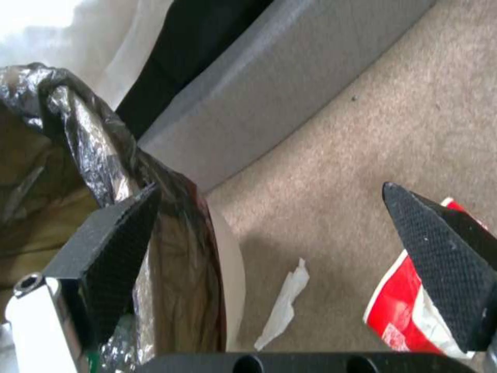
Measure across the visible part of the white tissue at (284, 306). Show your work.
Real span ≈ 3.6 cm
Endpoints: (275, 302), (294, 311)
Span in the image = √((294 − 275)² + (311 − 302)²) = 21 px
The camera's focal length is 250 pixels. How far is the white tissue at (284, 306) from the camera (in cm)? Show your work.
Distance from the camera = focal length × real span / span in the image = 250 × 3.6 / 21 = 42.9 cm
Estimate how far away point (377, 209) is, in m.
0.396
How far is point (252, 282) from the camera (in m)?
0.488
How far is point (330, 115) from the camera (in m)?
0.487
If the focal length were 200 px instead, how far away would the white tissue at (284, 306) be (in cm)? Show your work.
Distance from the camera = focal length × real span / span in the image = 200 × 3.6 / 21 = 34.3 cm
